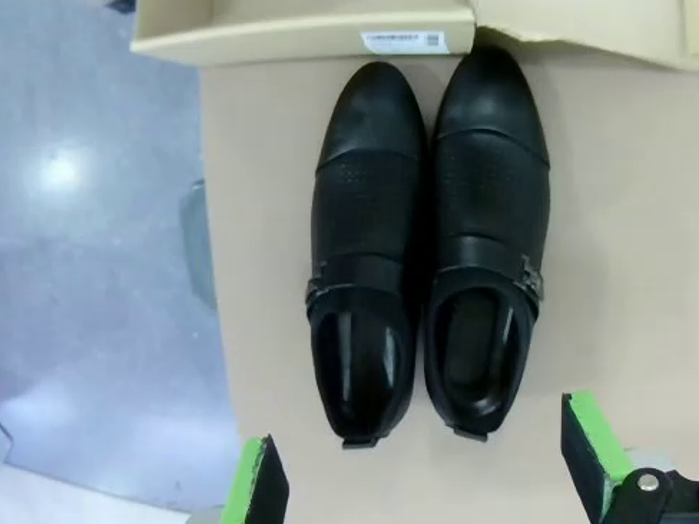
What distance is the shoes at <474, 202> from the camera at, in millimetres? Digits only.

331

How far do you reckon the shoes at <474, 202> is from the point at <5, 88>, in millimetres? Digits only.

1801

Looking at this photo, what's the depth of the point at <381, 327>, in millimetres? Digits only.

340

